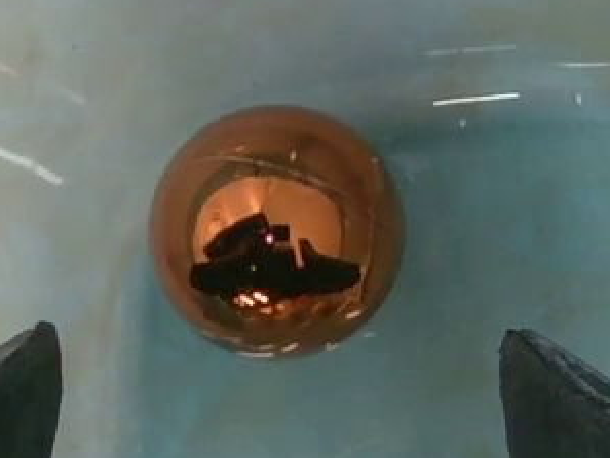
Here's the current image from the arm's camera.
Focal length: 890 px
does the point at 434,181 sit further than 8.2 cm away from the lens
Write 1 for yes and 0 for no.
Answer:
1
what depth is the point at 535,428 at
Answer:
13.0 cm
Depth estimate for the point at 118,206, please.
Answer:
20.8 cm
